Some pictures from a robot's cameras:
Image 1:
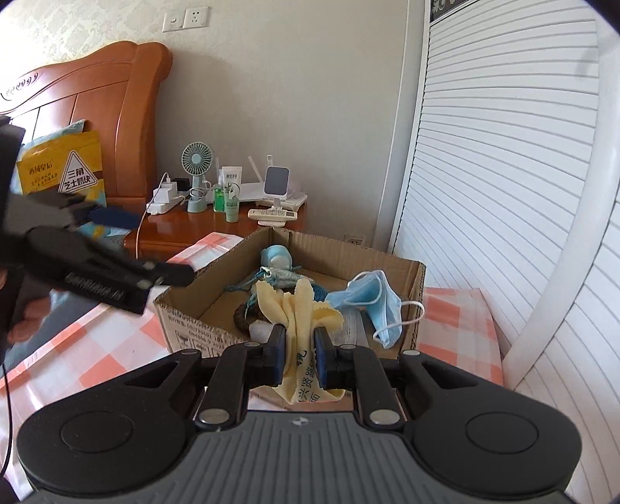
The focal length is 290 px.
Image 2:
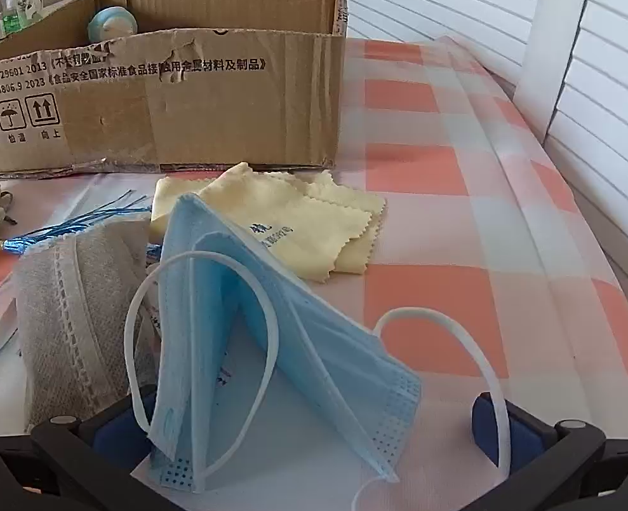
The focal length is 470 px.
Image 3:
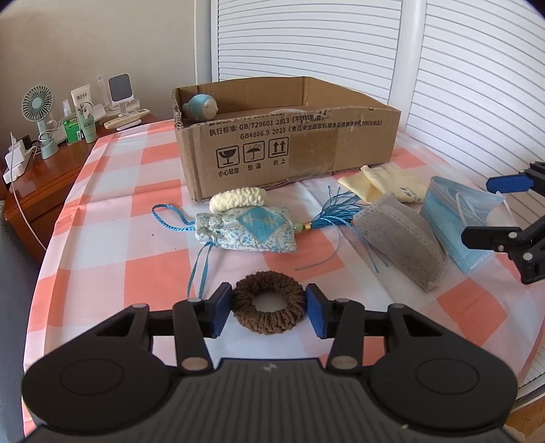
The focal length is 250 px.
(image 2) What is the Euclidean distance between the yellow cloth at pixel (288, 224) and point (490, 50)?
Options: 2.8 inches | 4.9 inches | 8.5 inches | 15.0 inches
15.0 inches
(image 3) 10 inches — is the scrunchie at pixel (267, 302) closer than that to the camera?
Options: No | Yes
Yes
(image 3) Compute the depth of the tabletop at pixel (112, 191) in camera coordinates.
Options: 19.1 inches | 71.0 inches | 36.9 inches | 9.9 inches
9.9 inches
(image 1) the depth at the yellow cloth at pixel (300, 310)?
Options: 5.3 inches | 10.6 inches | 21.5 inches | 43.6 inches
5.3 inches
